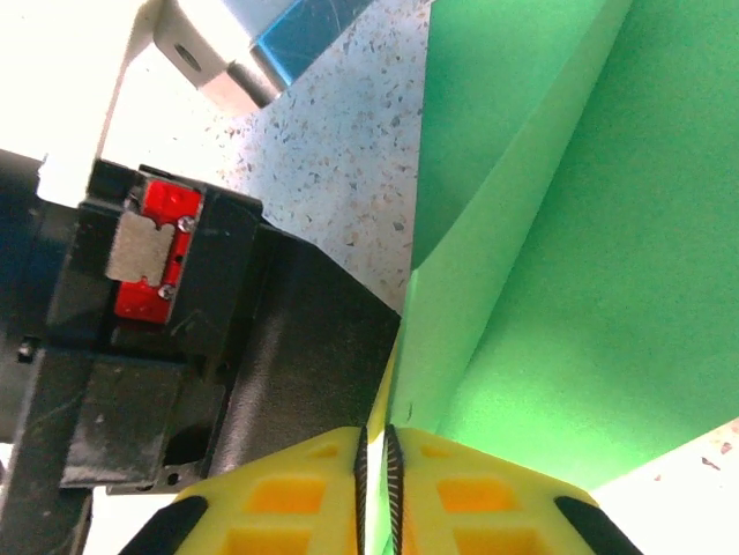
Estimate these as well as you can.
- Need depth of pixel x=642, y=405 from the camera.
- 116 mm
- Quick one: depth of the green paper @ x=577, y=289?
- 123 mm
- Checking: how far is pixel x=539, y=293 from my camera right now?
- 128 mm
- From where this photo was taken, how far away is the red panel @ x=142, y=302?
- 64 mm
